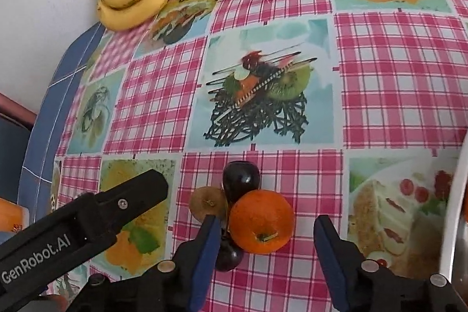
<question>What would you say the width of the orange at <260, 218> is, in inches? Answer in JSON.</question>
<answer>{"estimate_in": 1.4}</answer>
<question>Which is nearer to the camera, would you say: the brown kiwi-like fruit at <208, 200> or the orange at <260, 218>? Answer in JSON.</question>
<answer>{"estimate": "orange"}</answer>
